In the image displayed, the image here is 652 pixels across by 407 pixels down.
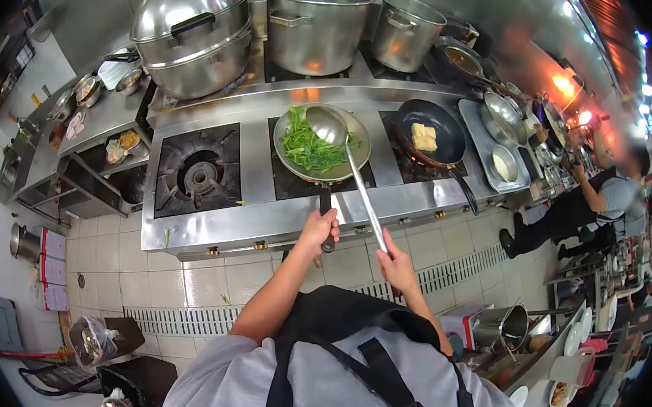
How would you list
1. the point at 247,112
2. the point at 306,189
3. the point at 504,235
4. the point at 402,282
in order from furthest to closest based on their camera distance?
the point at 504,235
the point at 247,112
the point at 306,189
the point at 402,282

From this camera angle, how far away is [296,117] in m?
0.694

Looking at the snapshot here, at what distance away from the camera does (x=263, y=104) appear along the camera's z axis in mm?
779

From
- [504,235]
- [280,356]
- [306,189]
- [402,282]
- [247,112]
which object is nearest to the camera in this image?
[280,356]

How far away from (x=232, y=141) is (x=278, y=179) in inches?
8.43

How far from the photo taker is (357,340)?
259 millimetres

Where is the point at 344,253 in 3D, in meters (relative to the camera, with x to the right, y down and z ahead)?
(0.110, 0.298, 1.373)

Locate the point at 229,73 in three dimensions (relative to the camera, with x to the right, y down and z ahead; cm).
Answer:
(-31.9, -43.5, 64.7)

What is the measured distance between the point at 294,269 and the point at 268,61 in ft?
2.519

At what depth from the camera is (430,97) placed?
3.096 feet

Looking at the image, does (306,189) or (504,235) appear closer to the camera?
(306,189)

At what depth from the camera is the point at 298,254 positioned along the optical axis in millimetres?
451

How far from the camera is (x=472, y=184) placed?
803 mm

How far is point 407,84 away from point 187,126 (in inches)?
38.47

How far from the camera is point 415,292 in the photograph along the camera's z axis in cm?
45.8

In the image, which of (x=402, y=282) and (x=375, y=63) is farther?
(x=375, y=63)

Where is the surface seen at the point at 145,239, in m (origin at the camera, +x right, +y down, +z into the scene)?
(-0.561, 0.113, 0.564)

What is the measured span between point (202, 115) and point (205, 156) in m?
0.176

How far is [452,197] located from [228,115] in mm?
847

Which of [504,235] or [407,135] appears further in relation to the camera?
[504,235]

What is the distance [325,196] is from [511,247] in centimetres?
205.7

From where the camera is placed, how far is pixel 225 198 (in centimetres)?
64.0

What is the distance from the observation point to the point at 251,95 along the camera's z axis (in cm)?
74.9
